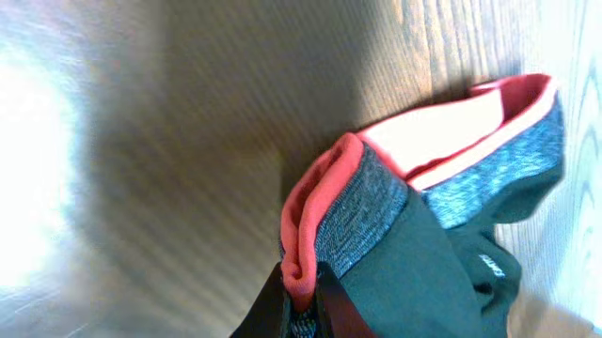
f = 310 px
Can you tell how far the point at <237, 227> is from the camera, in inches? Approx. 5.7 inches.
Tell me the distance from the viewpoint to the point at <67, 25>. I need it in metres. Approx. 0.094 metres.
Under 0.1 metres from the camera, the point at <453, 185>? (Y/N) N.
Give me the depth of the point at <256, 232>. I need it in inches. Approx. 6.0 inches.
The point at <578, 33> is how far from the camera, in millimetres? Approx. 295 millimetres.
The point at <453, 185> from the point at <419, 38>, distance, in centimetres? Approx. 8.9 centimetres.
